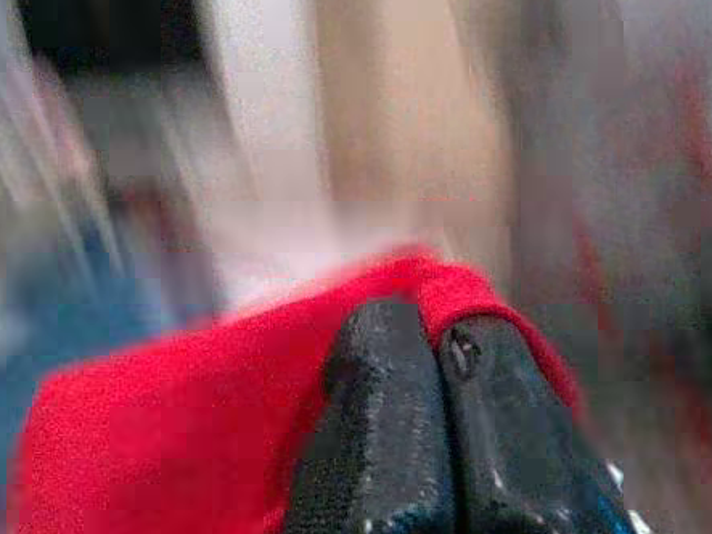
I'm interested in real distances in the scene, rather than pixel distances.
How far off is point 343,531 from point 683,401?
0.942m

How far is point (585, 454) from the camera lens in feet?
0.210

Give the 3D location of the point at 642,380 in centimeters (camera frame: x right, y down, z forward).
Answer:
(39.5, 15.7, 88.9)

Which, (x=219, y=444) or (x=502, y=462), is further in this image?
(x=219, y=444)

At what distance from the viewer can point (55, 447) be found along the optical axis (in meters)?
0.111

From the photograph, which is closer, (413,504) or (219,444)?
(413,504)

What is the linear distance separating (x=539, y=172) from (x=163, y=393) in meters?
0.859

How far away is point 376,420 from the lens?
6.4 centimetres

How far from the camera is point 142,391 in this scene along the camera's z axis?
11.1cm

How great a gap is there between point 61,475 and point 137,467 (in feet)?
0.045

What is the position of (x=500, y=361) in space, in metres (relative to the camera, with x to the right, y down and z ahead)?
(0.016, 0.011, 0.073)

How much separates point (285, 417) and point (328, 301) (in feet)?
0.064

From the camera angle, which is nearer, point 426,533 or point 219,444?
point 426,533

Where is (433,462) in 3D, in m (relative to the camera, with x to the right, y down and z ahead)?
(0.007, 0.019, 0.062)

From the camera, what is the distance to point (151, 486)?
104 millimetres

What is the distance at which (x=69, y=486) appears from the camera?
107mm

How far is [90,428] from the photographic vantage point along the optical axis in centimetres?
11.0

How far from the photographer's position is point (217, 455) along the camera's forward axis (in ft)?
0.343

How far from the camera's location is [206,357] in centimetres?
10.9

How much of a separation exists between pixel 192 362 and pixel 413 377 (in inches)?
2.04

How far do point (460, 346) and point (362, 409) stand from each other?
1.7 cm
